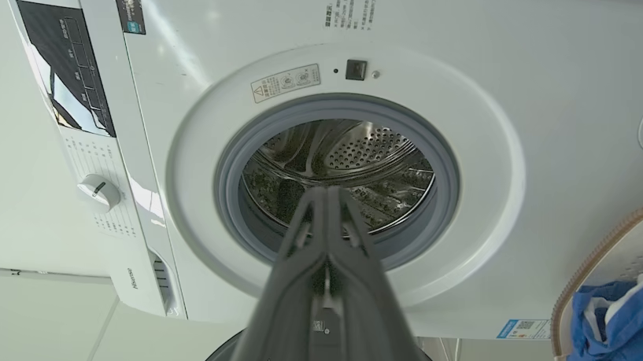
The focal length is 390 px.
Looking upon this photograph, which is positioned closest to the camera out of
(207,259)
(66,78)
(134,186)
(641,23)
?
(641,23)

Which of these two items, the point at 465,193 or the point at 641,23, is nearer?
the point at 641,23

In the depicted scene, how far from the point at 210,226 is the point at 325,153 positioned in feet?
1.34

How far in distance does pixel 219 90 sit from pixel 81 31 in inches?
5.82

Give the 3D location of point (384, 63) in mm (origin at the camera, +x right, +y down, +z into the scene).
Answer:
(68, -128, 422)

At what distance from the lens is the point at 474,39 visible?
387 mm

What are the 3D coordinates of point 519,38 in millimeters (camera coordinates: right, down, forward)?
(199, -142, 387)

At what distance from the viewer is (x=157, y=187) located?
51.6 centimetres

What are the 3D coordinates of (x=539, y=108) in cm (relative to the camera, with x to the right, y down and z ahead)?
(24.5, -8.1, 43.4)

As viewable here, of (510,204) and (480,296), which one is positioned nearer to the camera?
(510,204)

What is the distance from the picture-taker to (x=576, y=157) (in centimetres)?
47.6

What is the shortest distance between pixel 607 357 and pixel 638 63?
0.34 meters

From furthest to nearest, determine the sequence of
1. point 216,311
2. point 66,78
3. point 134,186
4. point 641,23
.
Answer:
point 216,311 → point 134,186 → point 66,78 → point 641,23

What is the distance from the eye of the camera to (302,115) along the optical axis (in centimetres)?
46.4

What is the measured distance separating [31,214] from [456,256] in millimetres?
1303

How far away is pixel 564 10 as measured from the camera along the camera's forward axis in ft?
1.21

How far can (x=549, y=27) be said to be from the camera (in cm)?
38.0

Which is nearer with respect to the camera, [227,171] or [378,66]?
[378,66]

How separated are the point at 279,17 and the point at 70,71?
0.818ft

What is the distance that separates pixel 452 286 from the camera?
63.7cm

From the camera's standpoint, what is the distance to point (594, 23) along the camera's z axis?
1.239 ft

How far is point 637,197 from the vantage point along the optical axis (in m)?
0.52

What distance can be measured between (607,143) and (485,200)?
0.519 ft
